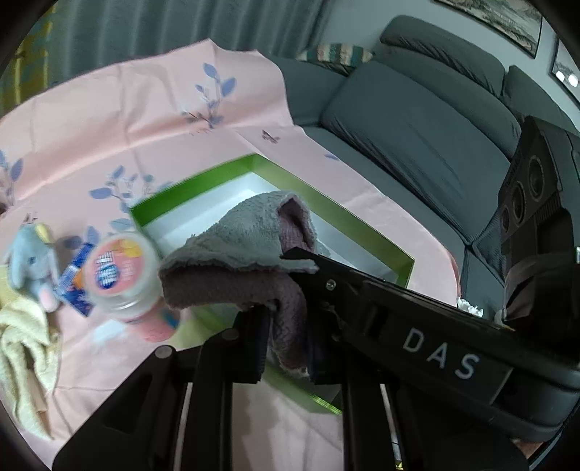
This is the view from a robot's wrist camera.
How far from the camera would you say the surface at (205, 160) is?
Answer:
Approx. 385 millimetres
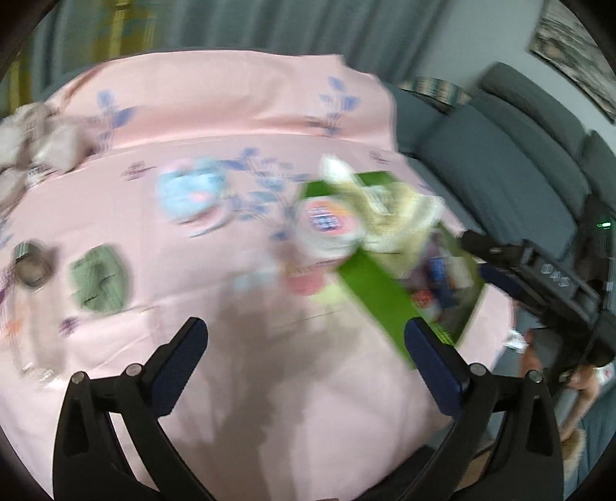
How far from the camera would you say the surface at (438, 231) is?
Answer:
Approx. 359 millimetres
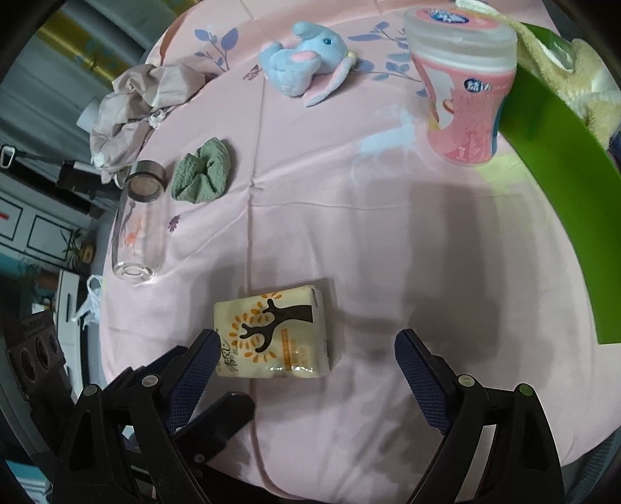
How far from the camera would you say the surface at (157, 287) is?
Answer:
Approx. 238 millimetres
